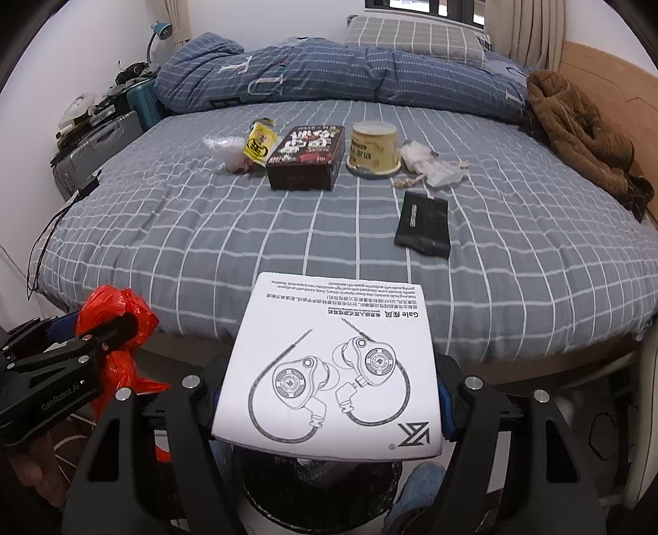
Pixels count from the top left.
[INFO] the spot at pixel (130, 372)-the white earphone box at (333, 366) closer to camera: white earphone box at (333, 366)
